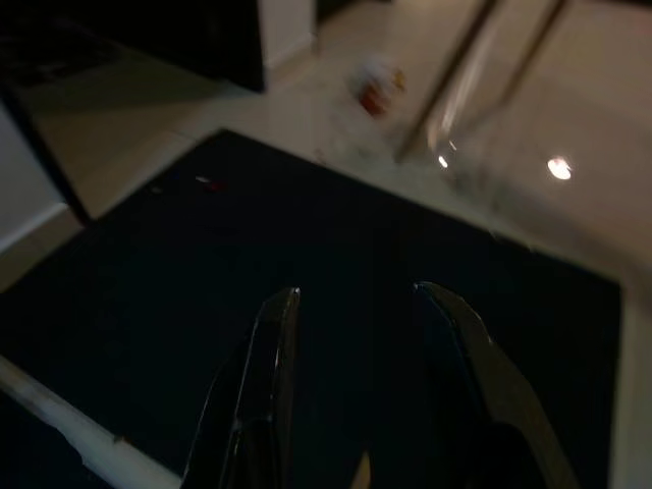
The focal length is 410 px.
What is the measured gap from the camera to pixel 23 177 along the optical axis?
2.934 feet

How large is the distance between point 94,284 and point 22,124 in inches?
14.13

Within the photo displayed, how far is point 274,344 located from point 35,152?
3.351 feet

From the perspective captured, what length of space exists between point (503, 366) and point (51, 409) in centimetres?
94.6

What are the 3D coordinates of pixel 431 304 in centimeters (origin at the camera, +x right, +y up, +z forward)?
(2.4, -1.5, 9.4)

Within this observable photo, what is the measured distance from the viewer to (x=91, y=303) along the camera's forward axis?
2.983 feet

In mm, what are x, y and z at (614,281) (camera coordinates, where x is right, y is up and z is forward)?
(689, -105, 991)

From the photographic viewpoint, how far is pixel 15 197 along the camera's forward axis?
0.898 meters

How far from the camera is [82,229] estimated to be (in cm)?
103.3

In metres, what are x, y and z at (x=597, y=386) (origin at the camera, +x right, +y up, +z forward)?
(0.542, -0.297, 0.828)

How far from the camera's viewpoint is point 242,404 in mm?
70

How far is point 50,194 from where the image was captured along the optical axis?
95.2 centimetres

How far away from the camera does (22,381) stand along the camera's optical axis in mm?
812

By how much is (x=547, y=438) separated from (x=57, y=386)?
96.7 cm

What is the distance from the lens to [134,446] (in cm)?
74.0

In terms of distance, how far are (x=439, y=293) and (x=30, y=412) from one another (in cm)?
95.1

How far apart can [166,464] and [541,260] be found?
0.923m

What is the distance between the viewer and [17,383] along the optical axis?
809mm
